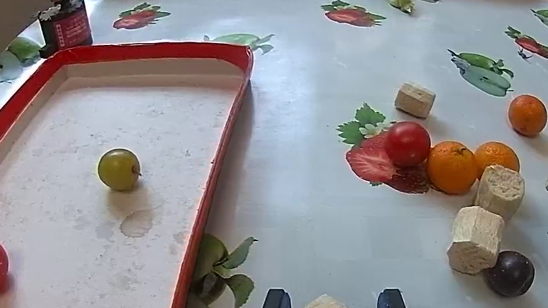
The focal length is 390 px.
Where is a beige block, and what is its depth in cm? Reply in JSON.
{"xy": [475, 246], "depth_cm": 19.2}
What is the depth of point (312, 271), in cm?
20.1
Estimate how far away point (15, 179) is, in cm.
21.3
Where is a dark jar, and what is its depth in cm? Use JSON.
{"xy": [64, 24], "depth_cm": 30.5}
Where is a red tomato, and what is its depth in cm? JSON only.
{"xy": [408, 142], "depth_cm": 24.6}
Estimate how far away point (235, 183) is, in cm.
23.6
